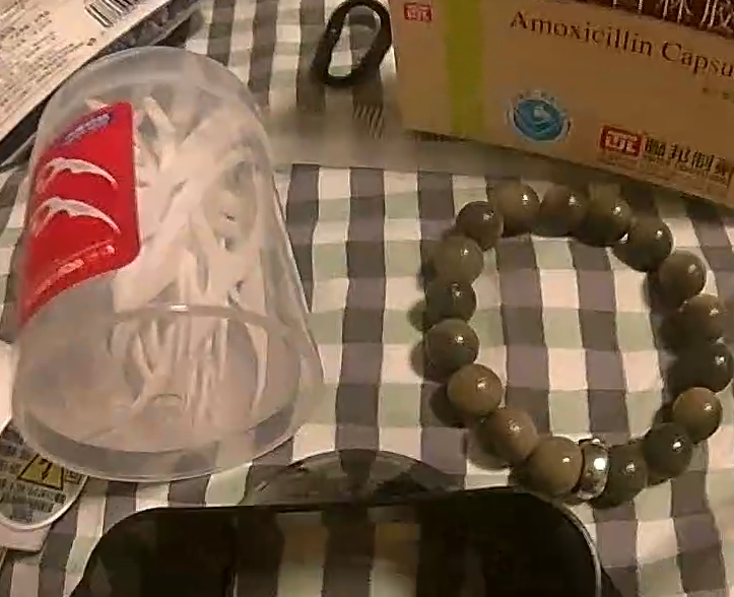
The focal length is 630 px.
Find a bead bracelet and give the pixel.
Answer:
[565,377]

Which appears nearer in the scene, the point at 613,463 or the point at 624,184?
the point at 613,463

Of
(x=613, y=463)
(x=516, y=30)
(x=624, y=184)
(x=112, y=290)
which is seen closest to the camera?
(x=112, y=290)

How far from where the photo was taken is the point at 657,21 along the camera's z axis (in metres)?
0.118

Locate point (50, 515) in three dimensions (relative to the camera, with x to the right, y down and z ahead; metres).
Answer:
(-0.073, 0.048, 0.124)

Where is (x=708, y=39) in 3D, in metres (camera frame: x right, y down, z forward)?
(0.074, -0.059, 0.115)

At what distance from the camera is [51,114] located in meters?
0.130

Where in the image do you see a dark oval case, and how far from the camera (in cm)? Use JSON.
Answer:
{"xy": [342, 590], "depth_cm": 11.1}

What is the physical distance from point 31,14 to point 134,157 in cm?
15.5

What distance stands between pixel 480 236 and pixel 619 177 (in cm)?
4.6

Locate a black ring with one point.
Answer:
[352,42]

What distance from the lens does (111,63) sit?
0.432ft

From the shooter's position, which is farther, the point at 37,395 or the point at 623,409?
the point at 623,409

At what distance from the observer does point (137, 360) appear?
3.82 inches

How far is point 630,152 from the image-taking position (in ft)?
0.483

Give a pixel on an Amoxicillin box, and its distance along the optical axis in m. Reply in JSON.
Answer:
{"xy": [596, 31], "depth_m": 0.127}

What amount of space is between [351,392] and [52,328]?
66mm

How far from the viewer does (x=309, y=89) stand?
7.69 inches

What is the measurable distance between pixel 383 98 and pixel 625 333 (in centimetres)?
10.2

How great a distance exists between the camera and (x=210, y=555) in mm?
102

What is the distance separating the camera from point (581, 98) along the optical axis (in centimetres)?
14.2
